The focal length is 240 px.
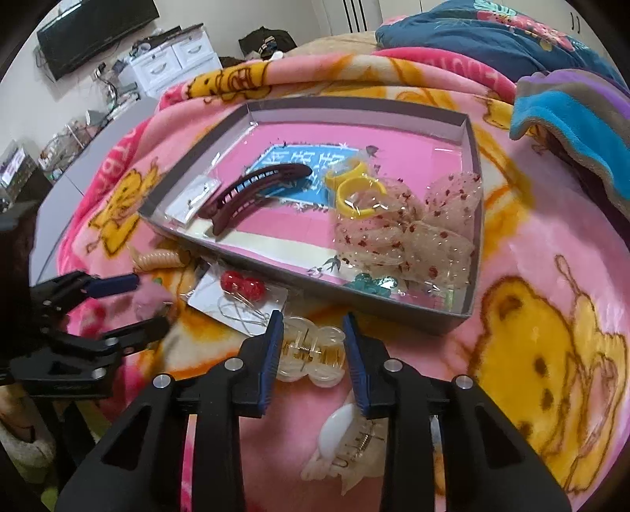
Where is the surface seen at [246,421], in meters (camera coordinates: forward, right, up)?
(0.122, -0.041, -0.101)

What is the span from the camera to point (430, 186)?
0.19 metres

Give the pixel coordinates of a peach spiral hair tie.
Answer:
(157,258)

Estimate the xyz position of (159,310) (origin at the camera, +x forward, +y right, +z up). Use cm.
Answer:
(15.4, -11.7, -3.8)

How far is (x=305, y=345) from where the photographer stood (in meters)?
0.13

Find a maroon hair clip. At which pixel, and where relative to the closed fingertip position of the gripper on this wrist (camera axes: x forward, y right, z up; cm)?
[252, 193], offset (7.7, -5.5, 9.6)

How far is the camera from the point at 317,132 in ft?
0.88

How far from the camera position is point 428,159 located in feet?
0.69

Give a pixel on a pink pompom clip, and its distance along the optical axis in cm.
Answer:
(147, 299), 15.1 cm

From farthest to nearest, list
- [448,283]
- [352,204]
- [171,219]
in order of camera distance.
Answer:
[171,219], [352,204], [448,283]

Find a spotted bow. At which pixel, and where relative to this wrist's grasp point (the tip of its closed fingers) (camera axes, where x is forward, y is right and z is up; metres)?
(409,232), offset (0.005, 0.056, 0.052)

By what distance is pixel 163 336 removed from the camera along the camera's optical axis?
151 mm

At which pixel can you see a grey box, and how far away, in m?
(453, 320), 0.105 m

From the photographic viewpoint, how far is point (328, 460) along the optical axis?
3.11 inches

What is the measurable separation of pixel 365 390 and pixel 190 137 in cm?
46.3

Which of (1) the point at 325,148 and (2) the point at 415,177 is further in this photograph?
(1) the point at 325,148

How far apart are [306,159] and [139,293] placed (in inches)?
7.99

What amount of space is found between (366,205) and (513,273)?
4.93 inches

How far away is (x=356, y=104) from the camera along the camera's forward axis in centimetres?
24.4

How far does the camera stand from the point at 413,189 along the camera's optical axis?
0.629ft

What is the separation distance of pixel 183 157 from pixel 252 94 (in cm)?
26.7

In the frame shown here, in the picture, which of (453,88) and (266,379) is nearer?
(266,379)
